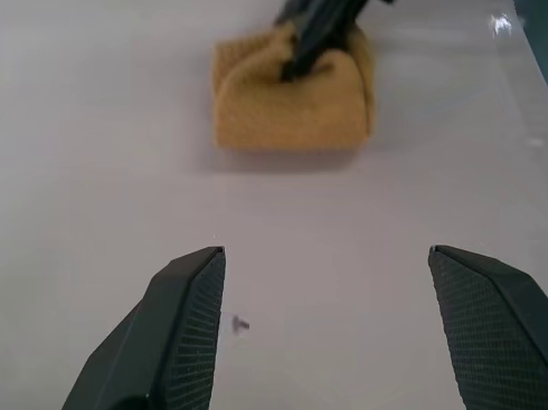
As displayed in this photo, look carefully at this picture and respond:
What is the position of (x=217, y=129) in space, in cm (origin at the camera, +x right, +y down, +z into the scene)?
(-2.9, -4.0, 23.3)

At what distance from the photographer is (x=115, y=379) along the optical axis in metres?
0.06

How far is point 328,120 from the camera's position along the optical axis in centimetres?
22.8

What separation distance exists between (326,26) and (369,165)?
0.08 meters

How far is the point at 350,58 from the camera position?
0.24 m

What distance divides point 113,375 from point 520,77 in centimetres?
27.2

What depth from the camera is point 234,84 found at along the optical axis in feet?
0.79

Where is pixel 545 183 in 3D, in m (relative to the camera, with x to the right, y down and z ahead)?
(0.137, -0.011, 0.217)

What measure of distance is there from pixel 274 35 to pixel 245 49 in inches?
0.73

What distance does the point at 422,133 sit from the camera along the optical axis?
23.7cm

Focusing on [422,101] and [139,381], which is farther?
[422,101]

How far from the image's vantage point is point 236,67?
0.25 metres

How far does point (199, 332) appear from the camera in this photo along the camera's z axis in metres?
0.08

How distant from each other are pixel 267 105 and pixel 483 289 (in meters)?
0.18

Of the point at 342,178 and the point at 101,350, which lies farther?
the point at 342,178

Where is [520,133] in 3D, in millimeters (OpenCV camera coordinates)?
(133, -39, 234)

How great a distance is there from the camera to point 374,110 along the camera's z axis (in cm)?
23.3

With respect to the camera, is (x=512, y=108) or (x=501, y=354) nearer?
(x=501, y=354)

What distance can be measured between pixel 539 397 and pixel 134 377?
5.8cm

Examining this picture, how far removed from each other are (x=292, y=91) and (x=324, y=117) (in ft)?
0.09

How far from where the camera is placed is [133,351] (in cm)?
6.5
